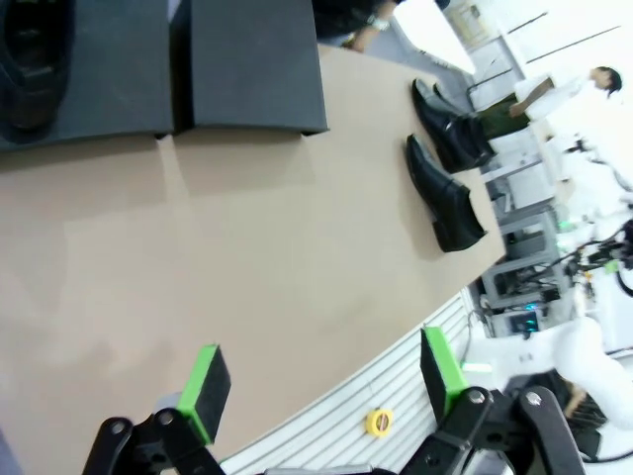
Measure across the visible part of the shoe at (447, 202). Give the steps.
True size ≈ 24.0 cm
Edge pixels: (423, 145), (467, 248)
Size in the image = √((467 - 423)² + (248 - 145)²) = 112 px
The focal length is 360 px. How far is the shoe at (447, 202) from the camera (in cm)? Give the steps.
Depth = focal length × true size / size in the image = 360 × 24.0 / 112 = 77.1 cm
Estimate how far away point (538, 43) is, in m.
2.975
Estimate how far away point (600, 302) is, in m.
2.807
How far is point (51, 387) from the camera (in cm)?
26.2
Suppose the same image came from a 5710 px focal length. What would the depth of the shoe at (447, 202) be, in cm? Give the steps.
Depth = focal length × true size / size in the image = 5710 × 24.0 / 112 = 1223.6 cm
